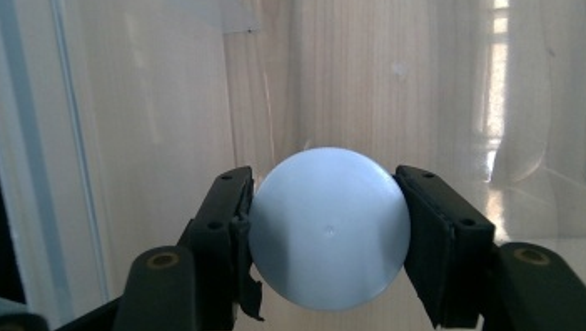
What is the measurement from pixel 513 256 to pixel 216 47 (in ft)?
0.41

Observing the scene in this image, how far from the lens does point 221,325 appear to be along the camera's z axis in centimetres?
7.6

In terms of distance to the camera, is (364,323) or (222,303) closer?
(222,303)

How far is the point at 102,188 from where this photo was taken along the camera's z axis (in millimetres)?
163

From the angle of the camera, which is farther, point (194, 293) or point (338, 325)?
point (338, 325)

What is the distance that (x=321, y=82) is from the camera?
0.14m

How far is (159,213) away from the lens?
0.534ft

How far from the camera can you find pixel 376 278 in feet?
0.28

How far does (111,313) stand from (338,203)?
0.05 meters

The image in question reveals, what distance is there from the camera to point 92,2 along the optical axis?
14.8 cm

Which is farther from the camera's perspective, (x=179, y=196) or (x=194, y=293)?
(x=179, y=196)

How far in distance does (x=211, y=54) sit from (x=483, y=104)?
0.11 meters

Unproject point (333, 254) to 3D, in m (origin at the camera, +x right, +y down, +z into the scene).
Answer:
(0.010, 0.021, 0.087)

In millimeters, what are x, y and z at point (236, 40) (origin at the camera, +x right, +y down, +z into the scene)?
(-23, -50, 145)

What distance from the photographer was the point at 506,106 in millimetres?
141

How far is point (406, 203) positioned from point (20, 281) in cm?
27.8

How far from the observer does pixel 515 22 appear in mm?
135
